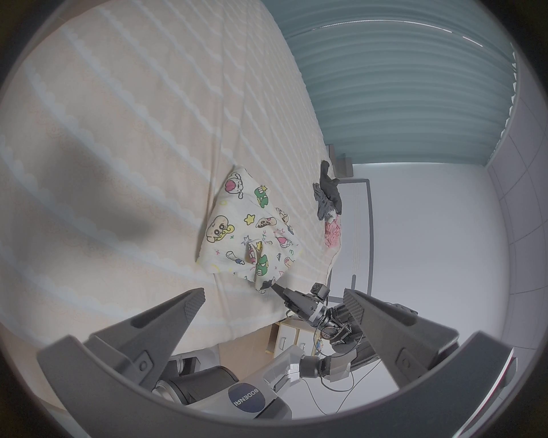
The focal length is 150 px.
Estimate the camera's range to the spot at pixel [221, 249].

224 millimetres

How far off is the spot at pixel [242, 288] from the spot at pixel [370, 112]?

1803 millimetres

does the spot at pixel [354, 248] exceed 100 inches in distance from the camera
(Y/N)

N

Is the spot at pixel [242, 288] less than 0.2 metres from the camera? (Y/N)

N

